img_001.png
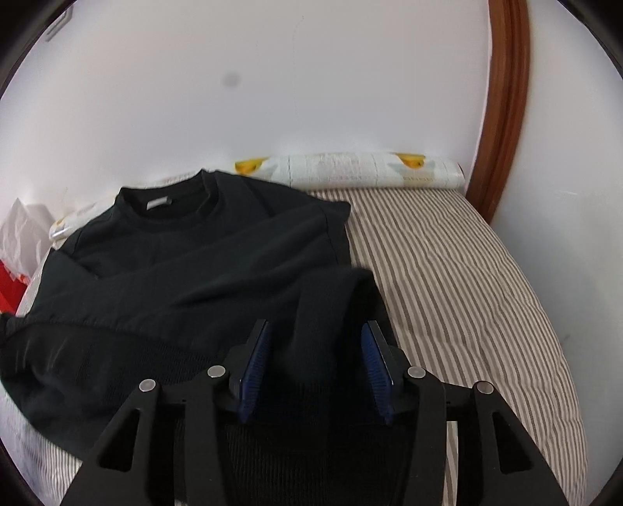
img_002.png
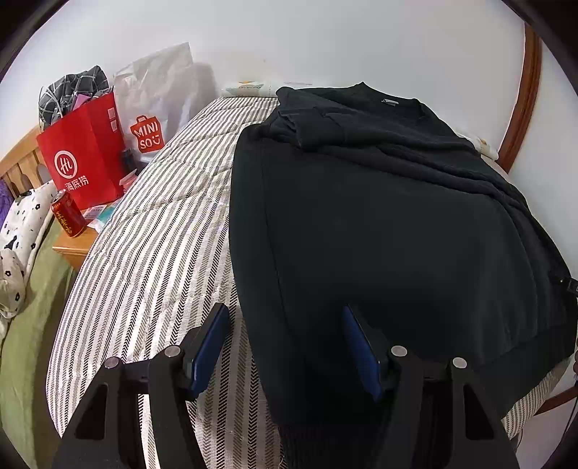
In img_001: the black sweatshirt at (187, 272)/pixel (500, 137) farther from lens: pixel (500, 137)
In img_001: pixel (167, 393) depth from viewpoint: 6.3 centimeters
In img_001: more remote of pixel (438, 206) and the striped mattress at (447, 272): pixel (438, 206)
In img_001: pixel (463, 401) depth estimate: 6.1 centimeters
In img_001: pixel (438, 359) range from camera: 16.2 centimeters
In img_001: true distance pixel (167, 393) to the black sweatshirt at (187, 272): 15.8 centimeters
